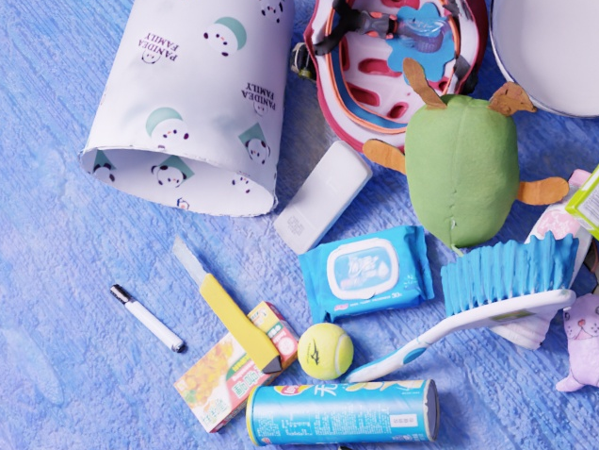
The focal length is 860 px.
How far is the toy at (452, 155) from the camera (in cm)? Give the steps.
Opposite edges: (408, 57), (528, 204)
Actual span across the view ≈ 20.1 cm
Apparent span = √((528 − 408)² + (204 − 57)²) = 190 px
Depth = focal length × actual span ÷ apparent span = 860 × 20.1 ÷ 190 = 91.0 cm
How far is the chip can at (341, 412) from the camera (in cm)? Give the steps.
Opposite edges: (245, 414), (438, 410)
Actual span across the view ≈ 21.9 cm
Apparent span = √((438 − 245)² + (414 − 410)²) = 193 px
Depth = focal length × actual span ÷ apparent span = 860 × 21.9 ÷ 193 = 97.6 cm
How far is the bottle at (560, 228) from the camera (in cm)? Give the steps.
Opposite edges: (590, 173), (511, 342)
Actual span across the view ≈ 20.2 cm
Apparent span = √((590 − 511)² + (342 − 173)²) = 187 px
Depth = focal length × actual span ÷ apparent span = 860 × 20.2 ÷ 187 = 92.9 cm
